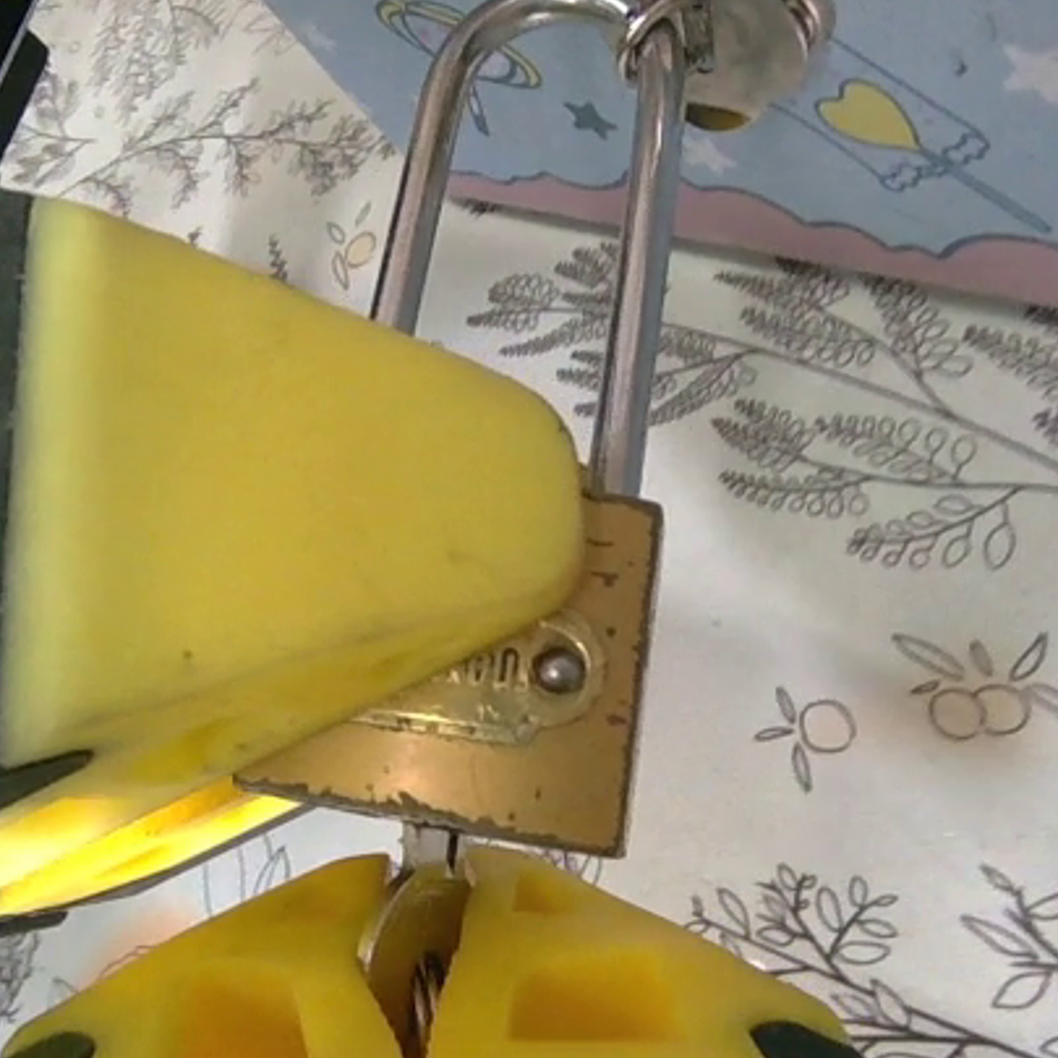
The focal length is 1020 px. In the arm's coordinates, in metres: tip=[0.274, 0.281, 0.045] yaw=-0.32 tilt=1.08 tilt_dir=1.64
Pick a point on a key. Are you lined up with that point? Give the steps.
Key: pixel (419, 868)
Spot straight below the gripper: (420, 912)
Gap right in the picture ≈ 0.008 m
Gap up in the picture ≈ 0.002 m
Picture right, in the arm's axes = (cos(yaw), sin(yaw)) = (cos(-0.32), sin(-0.32)) = (0.949, -0.315)
Picture up, in the arm's axes = (-sin(yaw), cos(yaw)) = (0.315, 0.949)
Move = gap right × picture right + gap up × picture up = 0.008 × (0.949, -0.315) + 0.002 × (0.315, 0.949) = (0.008, -0.001) m
Goal = tip + move = (0.274, 0.281) + (0.008, -0.001) = (0.282, 0.280) m
Length of the move = √(0.008² + (-0.001)²) = 0.008 m
Lined up (within 0.02 m)? 0.008 < 0.02, so yes
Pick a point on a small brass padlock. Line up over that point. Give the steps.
Small brass padlock: pixel (581, 685)
Spot straight below the gripper: (420, 912)
Gap right in the picture ≈ 0.028 m
Gap up in the picture ≈ 0.009 m
Picture right, in the arm's axes = (cos(yaw), sin(yaw)) = (cos(-0.32), sin(-0.32)) = (0.949, -0.315)
Picture up, in the arm's axes = (-sin(yaw), cos(yaw)) = (0.315, 0.949)
Move = gap right × picture right + gap up × picture up = 0.028 × (0.949, -0.315) + 0.009 × (0.315, 0.949) = (0.029, 0.000) m
Goal = tip + move = (0.274, 0.281) + (0.029, 0.000) = (0.303, 0.281) m
Length of the move = √(0.029² + 0.000²) = 0.029 m
Lined up to begin with (within 0.02 m)? 0.029 ≥ 0.02, so no
